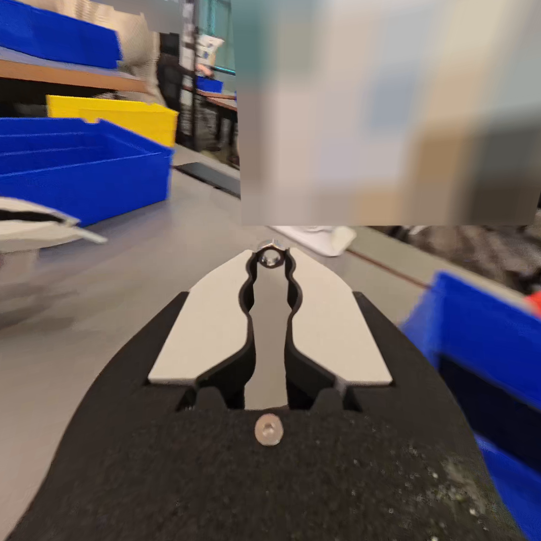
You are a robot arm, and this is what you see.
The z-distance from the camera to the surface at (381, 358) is 3 inches.
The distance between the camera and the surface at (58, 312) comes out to 10 inches.
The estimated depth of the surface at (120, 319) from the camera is 11 inches.
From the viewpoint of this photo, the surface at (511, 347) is 13 inches away.
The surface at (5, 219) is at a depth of 8 inches.
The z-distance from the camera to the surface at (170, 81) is 53 inches.
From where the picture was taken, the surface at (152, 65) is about 45 inches away.
